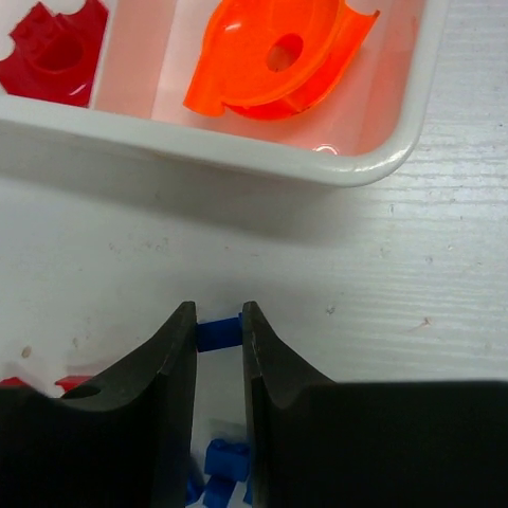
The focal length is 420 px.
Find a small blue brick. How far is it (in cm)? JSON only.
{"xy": [228, 460], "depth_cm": 15.3}
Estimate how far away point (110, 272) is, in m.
0.171
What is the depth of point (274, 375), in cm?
8.2
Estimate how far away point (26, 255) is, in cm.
18.0
